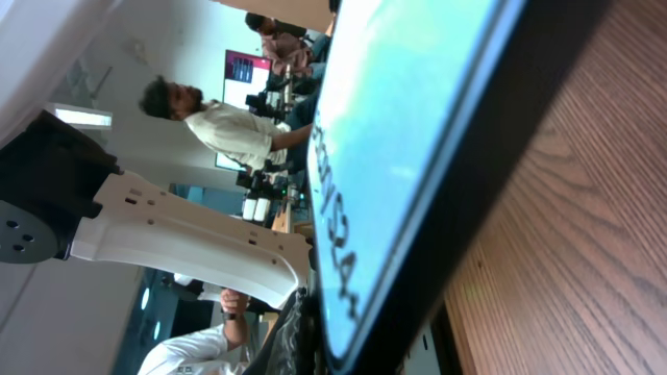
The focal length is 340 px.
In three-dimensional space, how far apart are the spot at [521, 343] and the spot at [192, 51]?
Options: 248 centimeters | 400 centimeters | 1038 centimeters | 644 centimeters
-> 400 centimeters
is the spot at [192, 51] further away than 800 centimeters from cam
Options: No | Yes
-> No
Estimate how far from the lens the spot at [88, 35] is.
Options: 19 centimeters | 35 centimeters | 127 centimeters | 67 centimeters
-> 19 centimeters
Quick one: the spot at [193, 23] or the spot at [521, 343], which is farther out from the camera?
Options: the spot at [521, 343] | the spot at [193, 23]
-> the spot at [193, 23]
